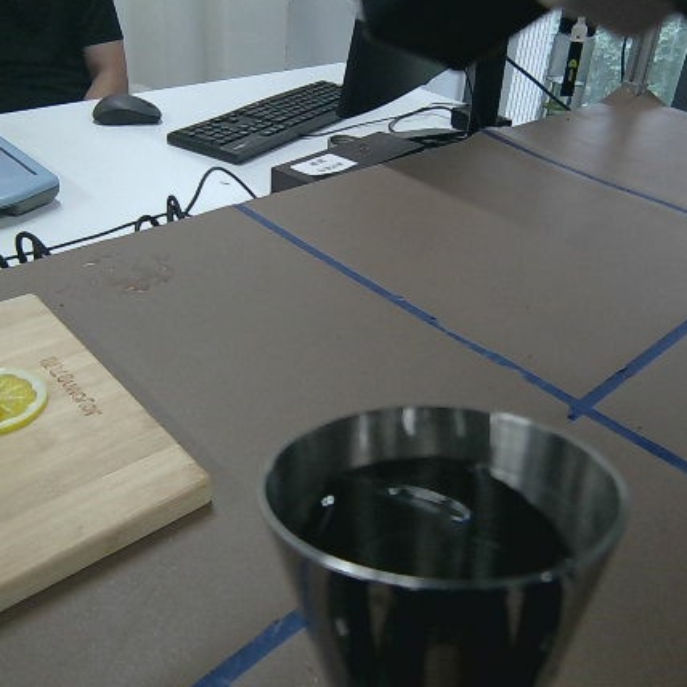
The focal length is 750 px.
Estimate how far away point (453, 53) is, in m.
0.117
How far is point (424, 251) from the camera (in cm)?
68.7
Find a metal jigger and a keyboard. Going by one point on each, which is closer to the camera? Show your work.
Metal jigger: at (440, 630), depth ≈ 8.6 cm
Keyboard: at (267, 116), depth ≈ 125.0 cm
Comparison: 8.6 < 125.0
Closer: metal jigger
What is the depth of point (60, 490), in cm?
38.2
